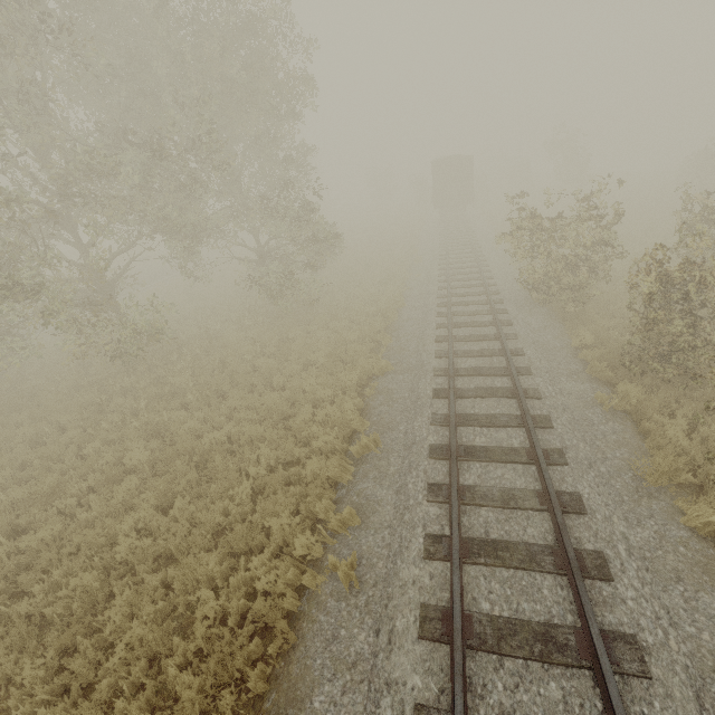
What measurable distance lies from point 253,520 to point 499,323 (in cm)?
915

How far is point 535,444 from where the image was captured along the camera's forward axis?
679 centimetres

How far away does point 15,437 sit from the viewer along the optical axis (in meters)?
10.9

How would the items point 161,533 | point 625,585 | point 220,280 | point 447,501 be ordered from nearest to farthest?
point 625,585
point 447,501
point 161,533
point 220,280

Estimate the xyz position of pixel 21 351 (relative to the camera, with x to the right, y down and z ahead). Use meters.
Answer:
(-11.09, -0.20, 11.80)

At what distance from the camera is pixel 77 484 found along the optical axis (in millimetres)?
8766

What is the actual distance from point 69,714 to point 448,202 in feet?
113

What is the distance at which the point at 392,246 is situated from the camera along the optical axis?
86.2 ft

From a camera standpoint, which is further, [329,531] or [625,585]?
[329,531]

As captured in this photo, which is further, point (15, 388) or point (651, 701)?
point (15, 388)

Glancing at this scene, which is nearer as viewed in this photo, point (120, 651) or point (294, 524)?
point (120, 651)

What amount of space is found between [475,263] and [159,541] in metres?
17.9

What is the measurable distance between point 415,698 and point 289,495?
4.09 meters

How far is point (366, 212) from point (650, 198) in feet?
98.1

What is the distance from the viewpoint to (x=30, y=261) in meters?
10.4

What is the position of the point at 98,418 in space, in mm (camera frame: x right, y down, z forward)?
(-8082, 1903, 11172)

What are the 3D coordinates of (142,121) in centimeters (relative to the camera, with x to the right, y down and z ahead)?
(-731, -803, 1216)

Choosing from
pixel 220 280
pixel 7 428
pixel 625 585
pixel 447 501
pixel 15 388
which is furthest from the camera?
pixel 220 280

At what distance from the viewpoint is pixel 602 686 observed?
3.82 metres

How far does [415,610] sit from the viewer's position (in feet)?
15.7

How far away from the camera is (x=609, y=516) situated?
5.61 m

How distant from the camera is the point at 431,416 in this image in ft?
27.0
